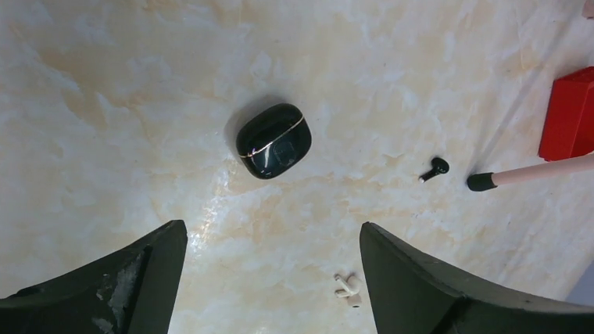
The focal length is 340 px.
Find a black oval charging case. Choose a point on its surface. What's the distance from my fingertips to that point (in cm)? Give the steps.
Where the fingertips would meet: pixel (270, 231), depth ≈ 14.9 cm
Black oval charging case: pixel (275, 136), depth ≈ 22.7 cm
Forward = object depth − fingertip depth = 22.7 − 14.9 = 7.8 cm
Right of the fingertips ≈ 0.3 cm
Down from the fingertips ≈ -5.4 cm
Total distance = √(forward² + right² + down²) = √(7.8² + 0.3² + (-5.4)²) = 9.5 cm
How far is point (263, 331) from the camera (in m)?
0.33
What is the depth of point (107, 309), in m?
0.08
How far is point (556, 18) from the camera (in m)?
0.34
